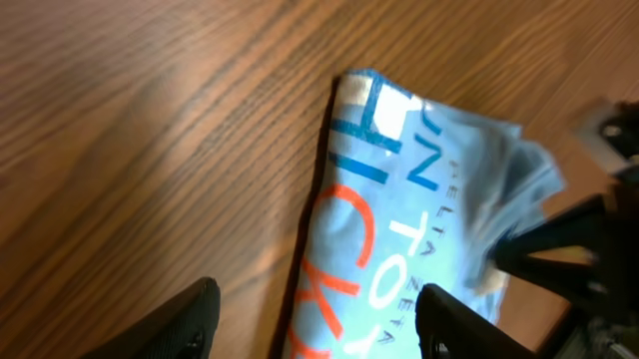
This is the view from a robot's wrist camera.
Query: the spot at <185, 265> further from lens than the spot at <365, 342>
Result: no
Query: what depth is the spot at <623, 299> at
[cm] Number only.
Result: 18.4
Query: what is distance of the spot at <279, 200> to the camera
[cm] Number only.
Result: 20.8
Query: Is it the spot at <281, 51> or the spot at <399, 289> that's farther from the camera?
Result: spot at <399, 289>
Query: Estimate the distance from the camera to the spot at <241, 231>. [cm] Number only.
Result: 20.0
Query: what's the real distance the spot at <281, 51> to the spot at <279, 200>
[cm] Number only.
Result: 9.1
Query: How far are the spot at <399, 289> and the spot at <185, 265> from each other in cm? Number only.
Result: 14.5
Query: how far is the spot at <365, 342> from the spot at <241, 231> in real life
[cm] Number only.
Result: 11.8
